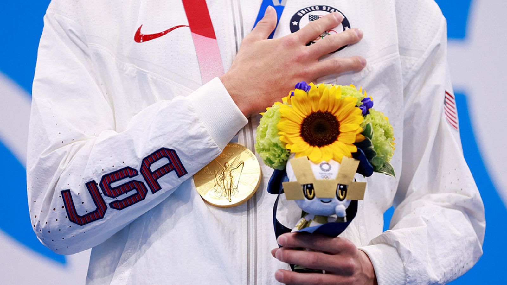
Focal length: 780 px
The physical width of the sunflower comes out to 3.8 in.
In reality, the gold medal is 3.6 in wide.
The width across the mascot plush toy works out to 3.5 in.
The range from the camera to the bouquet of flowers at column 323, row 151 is 34.0 in.
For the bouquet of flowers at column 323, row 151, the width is 6.0 in.
